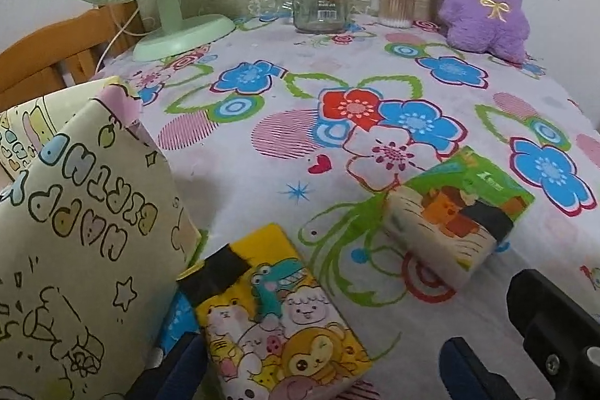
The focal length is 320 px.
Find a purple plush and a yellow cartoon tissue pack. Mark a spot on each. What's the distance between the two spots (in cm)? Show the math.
Purple plush: pixel (481, 11), depth ≈ 29.6 cm
Yellow cartoon tissue pack: pixel (281, 346), depth ≈ 10.7 cm
Gap in the image plane ≈ 40.9 cm
Depth gap = 29.6 − 10.7 = 18.9 cm
Distance = √(gap in the image plane² + depth gap²) = √(40.9² + 18.9²) = 45.1 cm
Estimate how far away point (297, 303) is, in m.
0.116
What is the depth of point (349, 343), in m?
0.107
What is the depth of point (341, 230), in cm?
16.6
